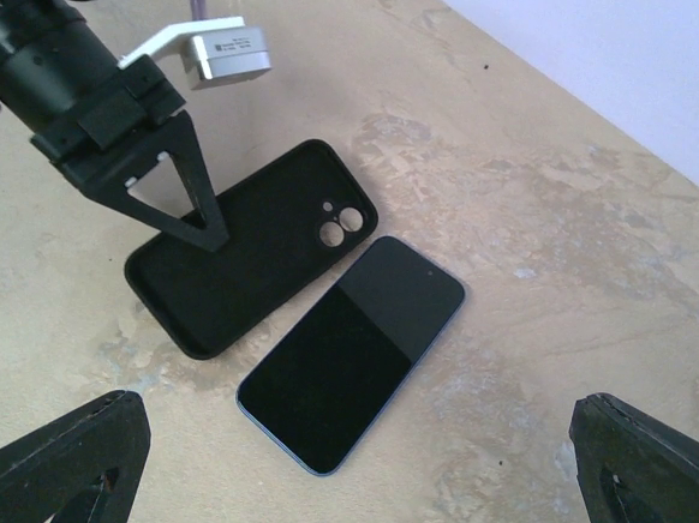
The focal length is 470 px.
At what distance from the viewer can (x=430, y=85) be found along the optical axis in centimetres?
41.3

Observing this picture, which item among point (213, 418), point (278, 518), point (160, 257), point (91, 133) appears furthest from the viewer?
point (160, 257)

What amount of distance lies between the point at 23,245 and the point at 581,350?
36.5cm

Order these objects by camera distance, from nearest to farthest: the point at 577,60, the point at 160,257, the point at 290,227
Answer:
the point at 160,257
the point at 290,227
the point at 577,60

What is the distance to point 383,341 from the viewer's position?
28.4 cm

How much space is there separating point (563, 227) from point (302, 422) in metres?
0.237

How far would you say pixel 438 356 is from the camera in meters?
0.289

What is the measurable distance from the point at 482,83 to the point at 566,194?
0.436 feet

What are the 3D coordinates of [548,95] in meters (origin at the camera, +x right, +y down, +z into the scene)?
(0.181, -0.151, 0.421)

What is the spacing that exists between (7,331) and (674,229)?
462mm

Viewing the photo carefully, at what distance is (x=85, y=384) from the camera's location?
0.262 meters

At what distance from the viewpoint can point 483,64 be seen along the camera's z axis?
43.5cm

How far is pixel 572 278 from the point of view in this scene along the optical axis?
0.326 meters

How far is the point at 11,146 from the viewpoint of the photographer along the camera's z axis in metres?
0.338

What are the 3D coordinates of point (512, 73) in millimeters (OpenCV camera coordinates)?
(152, -175, 432)

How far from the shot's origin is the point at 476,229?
0.340 metres

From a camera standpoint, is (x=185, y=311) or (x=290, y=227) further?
(x=290, y=227)

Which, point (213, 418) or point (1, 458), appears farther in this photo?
point (213, 418)

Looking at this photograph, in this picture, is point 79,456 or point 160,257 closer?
point 79,456

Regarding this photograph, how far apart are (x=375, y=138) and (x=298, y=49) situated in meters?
0.123

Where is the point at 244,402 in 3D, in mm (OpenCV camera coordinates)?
(-58, 78, 261)

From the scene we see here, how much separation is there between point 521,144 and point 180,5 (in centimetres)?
33.8

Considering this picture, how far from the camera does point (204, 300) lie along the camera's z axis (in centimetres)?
28.3
